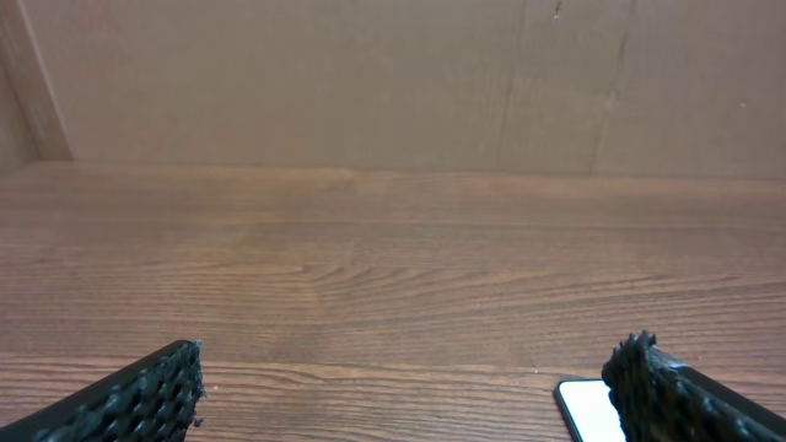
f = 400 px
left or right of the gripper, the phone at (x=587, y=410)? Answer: right
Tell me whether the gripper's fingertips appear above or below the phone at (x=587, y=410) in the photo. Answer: above
